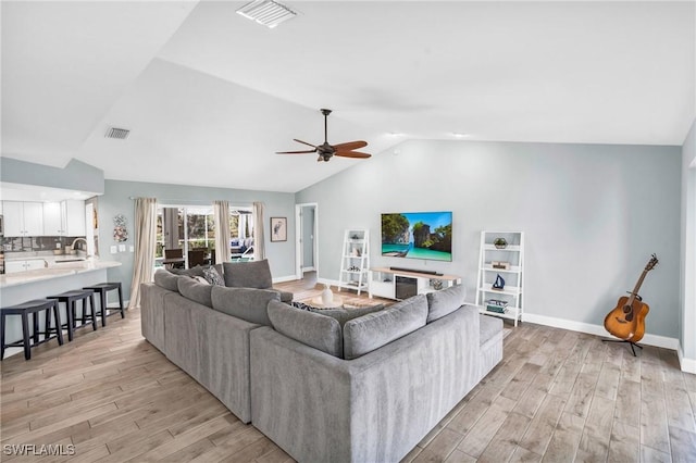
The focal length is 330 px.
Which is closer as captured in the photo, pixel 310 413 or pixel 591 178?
pixel 310 413

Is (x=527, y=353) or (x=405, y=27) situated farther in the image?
(x=527, y=353)

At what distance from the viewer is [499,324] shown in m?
3.74

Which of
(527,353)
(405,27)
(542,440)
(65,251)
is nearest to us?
(405,27)

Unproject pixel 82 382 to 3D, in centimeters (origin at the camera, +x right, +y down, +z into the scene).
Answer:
(-271, 153, 336)

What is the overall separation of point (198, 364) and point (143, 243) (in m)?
4.16

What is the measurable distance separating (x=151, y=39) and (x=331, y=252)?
271 inches

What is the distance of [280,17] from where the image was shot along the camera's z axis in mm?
1979

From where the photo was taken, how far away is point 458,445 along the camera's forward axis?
2.41 metres

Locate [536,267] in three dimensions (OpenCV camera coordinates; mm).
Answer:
(2968, 573, 5195)

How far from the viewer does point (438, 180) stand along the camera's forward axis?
632 centimetres

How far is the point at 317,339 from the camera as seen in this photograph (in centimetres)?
216

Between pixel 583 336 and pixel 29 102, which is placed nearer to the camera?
pixel 29 102

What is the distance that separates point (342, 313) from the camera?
2520mm

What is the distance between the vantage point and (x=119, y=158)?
529cm

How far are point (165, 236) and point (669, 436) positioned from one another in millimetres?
8079

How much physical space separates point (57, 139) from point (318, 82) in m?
2.60

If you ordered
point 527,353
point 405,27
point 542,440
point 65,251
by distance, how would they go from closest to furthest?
1. point 405,27
2. point 542,440
3. point 527,353
4. point 65,251

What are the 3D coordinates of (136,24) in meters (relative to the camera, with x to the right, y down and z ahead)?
(-0.99, -0.97, 1.55)

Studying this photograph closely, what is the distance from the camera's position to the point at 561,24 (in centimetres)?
170

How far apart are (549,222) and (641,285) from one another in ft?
4.42

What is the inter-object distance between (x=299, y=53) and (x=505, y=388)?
3.54m

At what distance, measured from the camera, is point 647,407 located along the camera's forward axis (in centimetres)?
290
